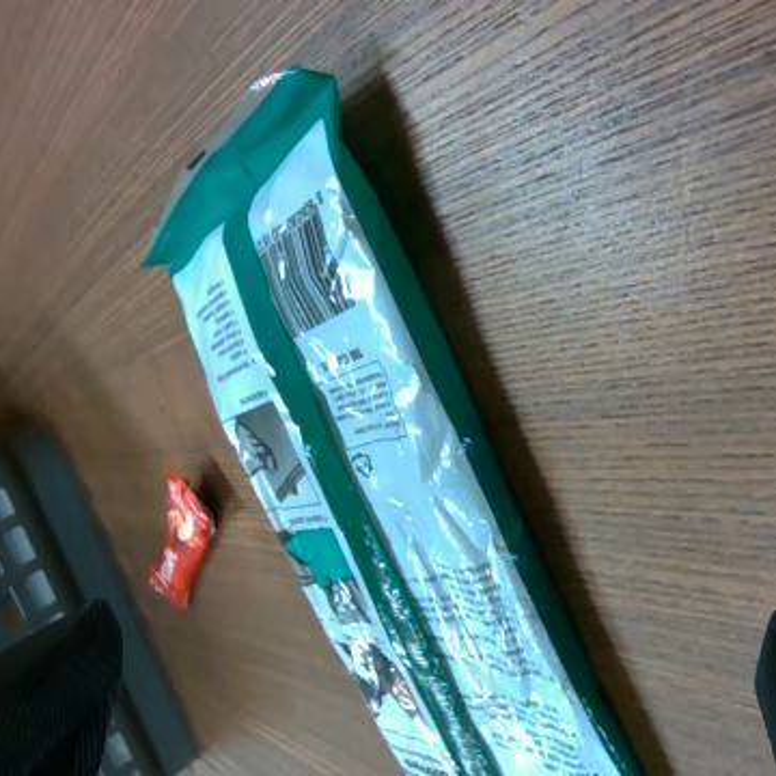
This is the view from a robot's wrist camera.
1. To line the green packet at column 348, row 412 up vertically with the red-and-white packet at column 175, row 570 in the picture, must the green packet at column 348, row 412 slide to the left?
yes
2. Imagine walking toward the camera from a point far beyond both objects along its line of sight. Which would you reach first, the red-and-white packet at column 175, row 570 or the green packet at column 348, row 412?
the red-and-white packet
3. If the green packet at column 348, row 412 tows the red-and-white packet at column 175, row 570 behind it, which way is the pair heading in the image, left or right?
right
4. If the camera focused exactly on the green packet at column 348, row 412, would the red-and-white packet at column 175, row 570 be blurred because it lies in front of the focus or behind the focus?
behind the focus
